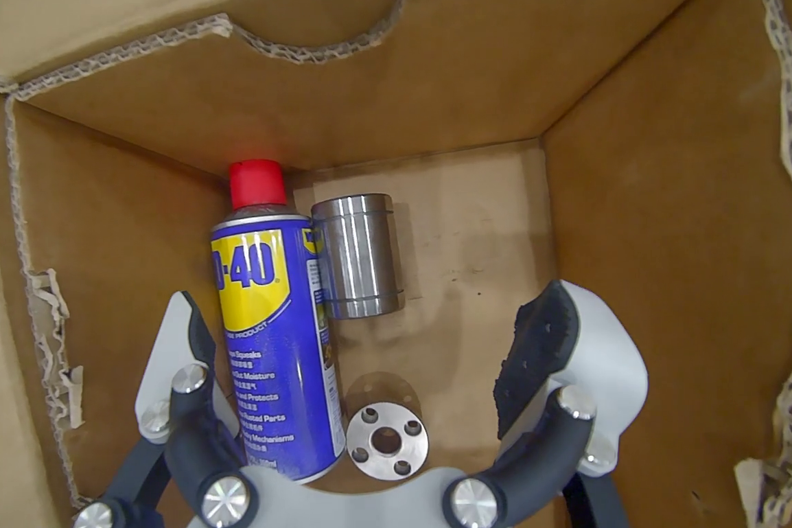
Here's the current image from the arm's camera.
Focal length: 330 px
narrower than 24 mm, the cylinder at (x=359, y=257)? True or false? False
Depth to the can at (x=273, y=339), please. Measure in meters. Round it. 0.18 m
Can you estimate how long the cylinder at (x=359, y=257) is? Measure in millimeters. 69 mm
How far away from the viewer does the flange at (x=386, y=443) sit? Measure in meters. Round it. 0.23 m
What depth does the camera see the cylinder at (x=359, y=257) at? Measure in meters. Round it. 0.18 m
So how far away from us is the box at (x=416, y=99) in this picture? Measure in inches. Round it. 6 in
